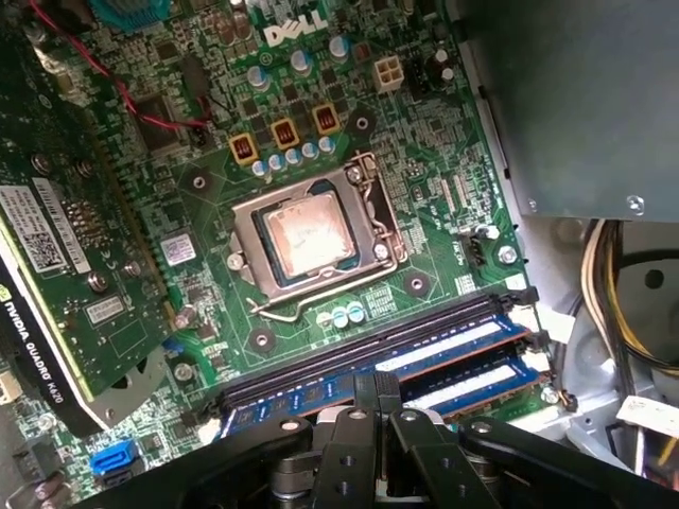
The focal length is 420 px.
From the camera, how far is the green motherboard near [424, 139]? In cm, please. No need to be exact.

18

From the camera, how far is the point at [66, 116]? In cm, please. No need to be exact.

16

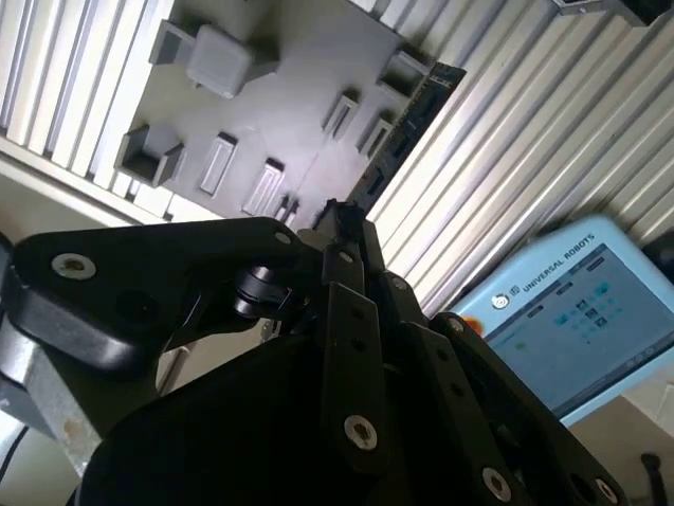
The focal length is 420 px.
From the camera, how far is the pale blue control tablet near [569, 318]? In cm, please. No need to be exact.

43

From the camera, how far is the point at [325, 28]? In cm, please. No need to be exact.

33

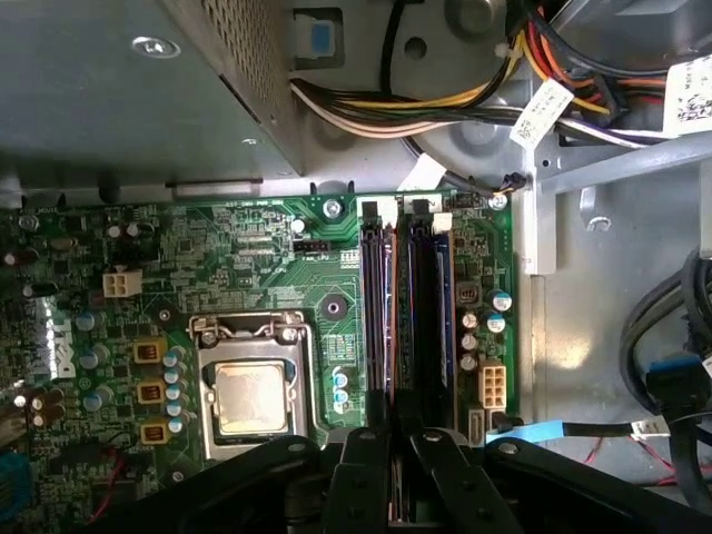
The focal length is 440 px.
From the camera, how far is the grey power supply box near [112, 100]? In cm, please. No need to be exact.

8

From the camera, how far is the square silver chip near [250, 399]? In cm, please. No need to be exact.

19

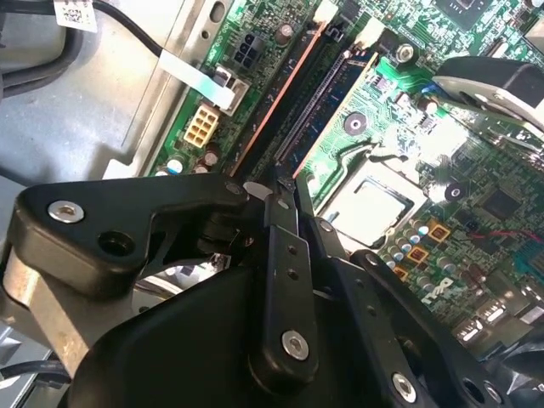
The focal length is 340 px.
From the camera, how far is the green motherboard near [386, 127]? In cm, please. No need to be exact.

18

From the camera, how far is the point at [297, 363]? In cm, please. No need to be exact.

6

